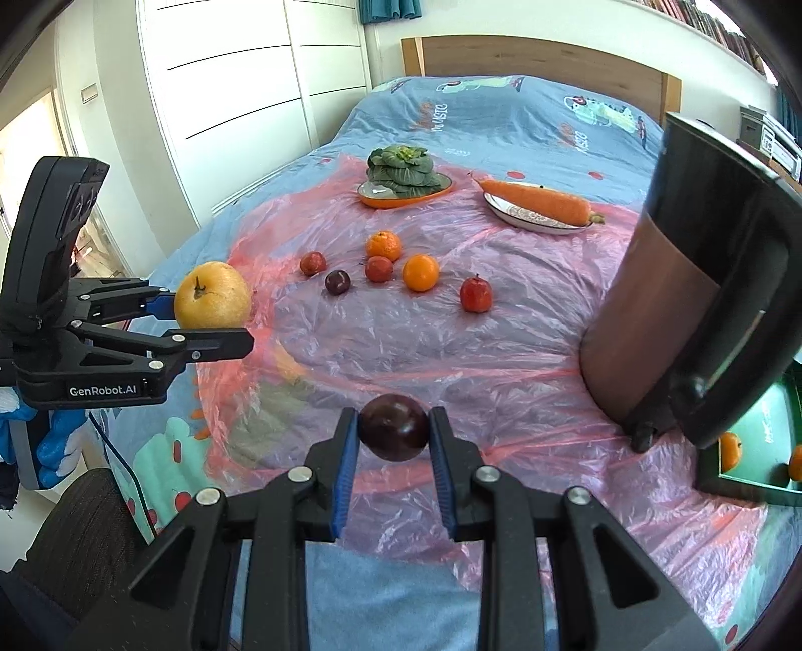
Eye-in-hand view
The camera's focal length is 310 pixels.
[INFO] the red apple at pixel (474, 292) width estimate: 0.032 metres
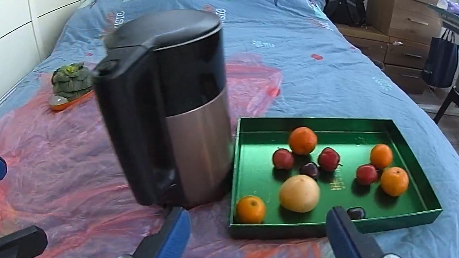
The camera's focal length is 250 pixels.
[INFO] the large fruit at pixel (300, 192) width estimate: 0.052 metres
